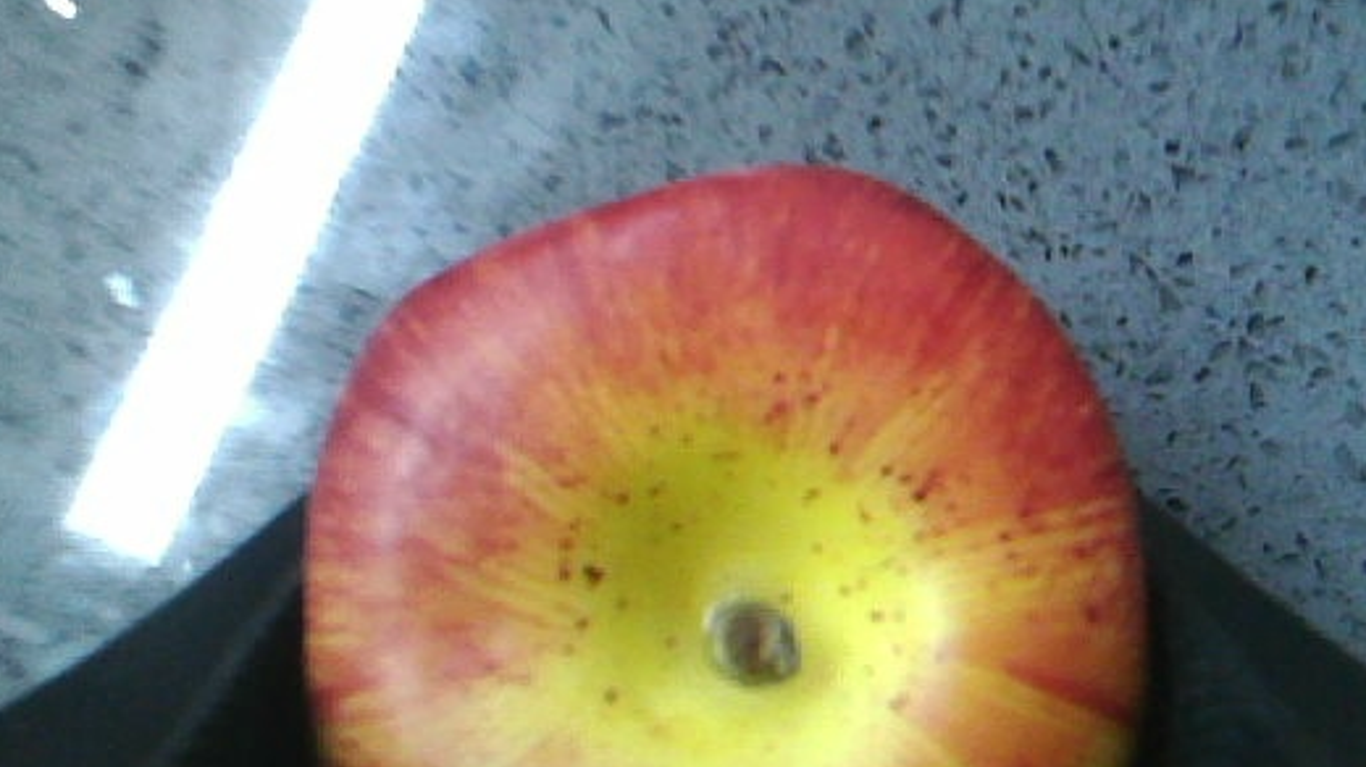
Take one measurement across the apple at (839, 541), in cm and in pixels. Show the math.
Real span ≈ 6.2 cm
Opposite edges: (308, 541), (1136, 541)
Apparent span = 1136 - 308 = 828 px
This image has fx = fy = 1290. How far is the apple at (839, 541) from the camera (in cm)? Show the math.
Distance = focal length × real span / apparent span = 1290 × 6.2 / 828 = 9.7 cm
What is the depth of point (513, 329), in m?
0.098
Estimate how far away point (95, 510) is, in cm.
17.7
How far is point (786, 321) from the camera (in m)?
0.097
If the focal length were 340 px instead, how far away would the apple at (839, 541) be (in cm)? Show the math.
Distance = focal length × real span / apparent span = 340 × 6.2 / 828 = 2.5 cm
